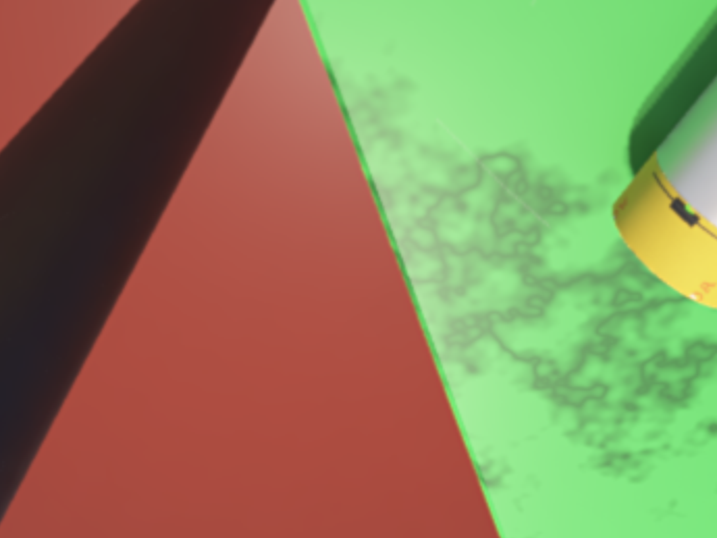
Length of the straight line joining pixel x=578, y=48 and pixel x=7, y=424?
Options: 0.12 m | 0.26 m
0.26 m
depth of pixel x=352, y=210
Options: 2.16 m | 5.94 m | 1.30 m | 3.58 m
1.30 m
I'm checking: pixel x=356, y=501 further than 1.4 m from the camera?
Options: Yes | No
Yes
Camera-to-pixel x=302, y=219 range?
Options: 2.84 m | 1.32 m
1.32 m
